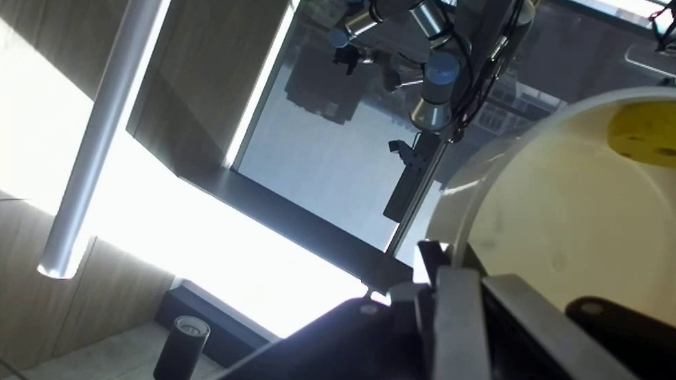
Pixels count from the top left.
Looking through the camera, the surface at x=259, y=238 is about 4.01 metres away.
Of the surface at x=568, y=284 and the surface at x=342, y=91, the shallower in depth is the surface at x=568, y=284.
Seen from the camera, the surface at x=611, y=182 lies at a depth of 0.20 metres.
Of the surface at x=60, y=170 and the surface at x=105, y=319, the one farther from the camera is the surface at x=105, y=319.
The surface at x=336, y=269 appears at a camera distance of 3.63 metres.
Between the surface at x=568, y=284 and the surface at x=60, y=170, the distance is 2.83 metres.
